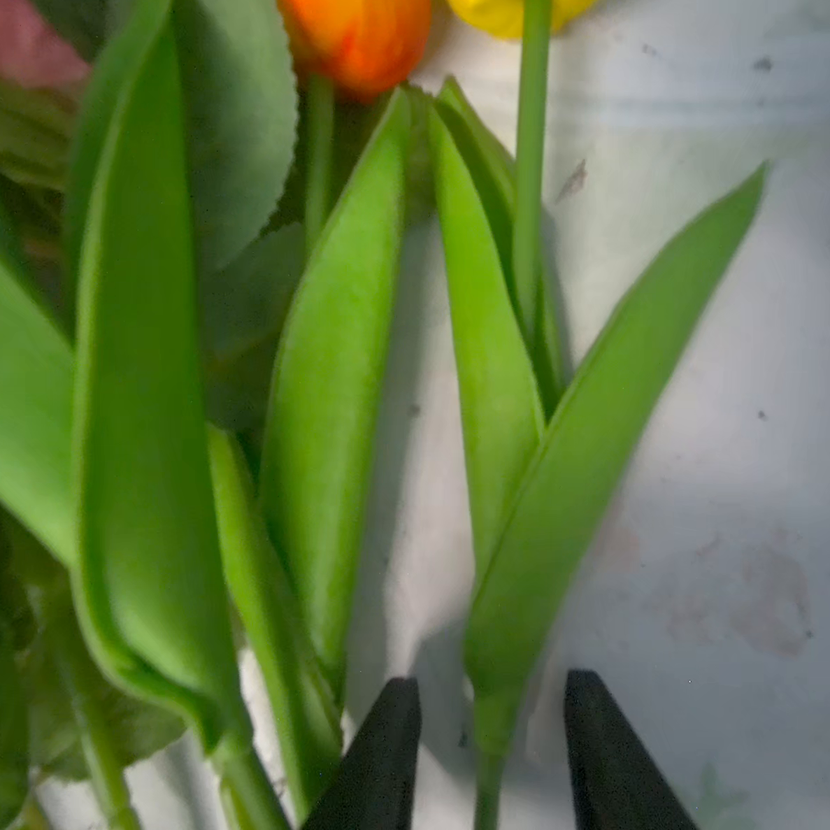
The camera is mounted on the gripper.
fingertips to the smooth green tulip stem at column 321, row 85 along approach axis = 1 inch.
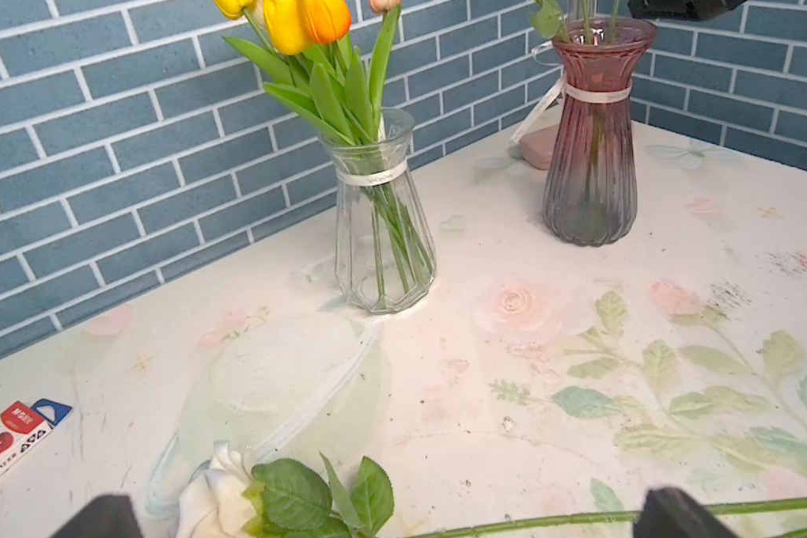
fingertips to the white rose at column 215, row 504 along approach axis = 6 inches.
